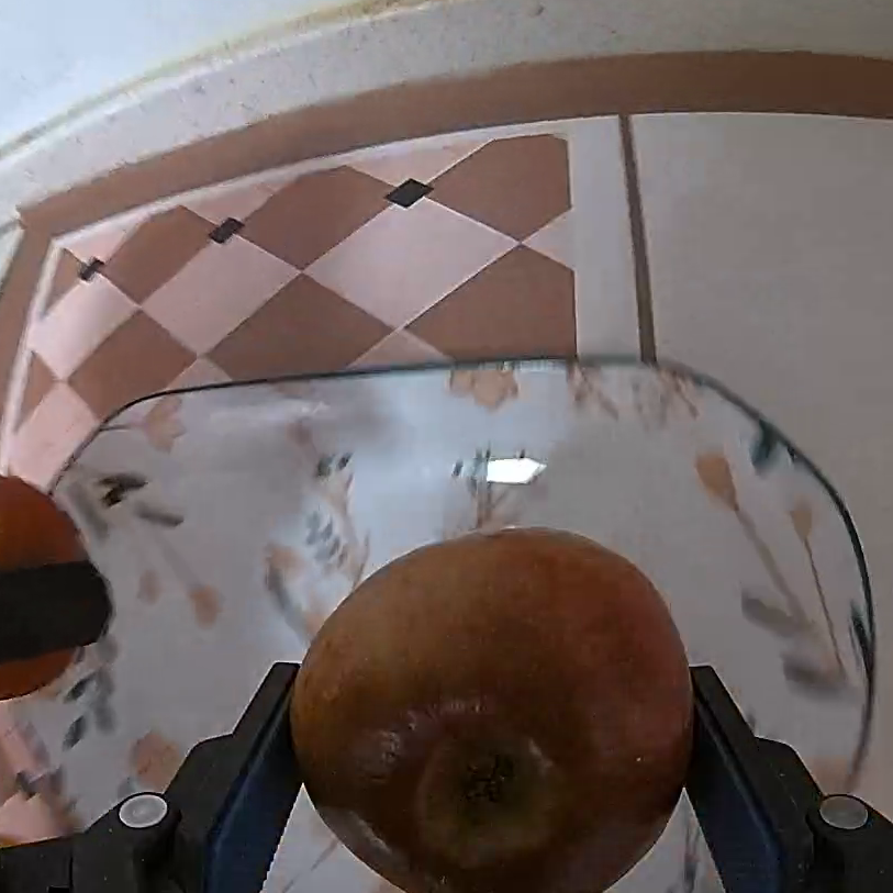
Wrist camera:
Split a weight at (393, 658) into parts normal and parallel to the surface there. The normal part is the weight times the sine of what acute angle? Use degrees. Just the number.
68
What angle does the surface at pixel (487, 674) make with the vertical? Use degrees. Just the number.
82
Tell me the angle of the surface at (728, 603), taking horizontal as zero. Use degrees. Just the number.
12
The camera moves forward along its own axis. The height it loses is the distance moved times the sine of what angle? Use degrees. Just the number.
66
